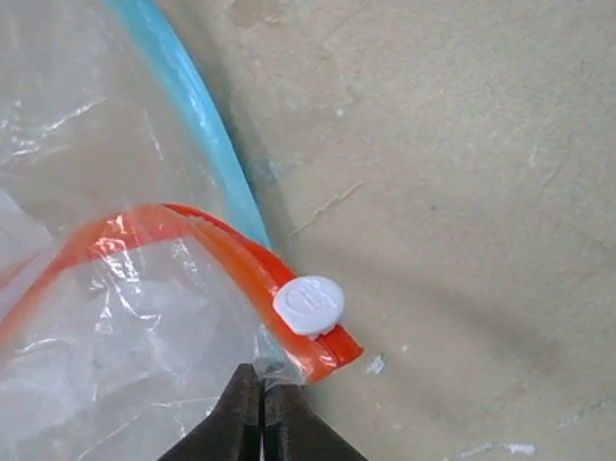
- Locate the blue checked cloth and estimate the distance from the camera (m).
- not in frame
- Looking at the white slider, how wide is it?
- 0.014 metres
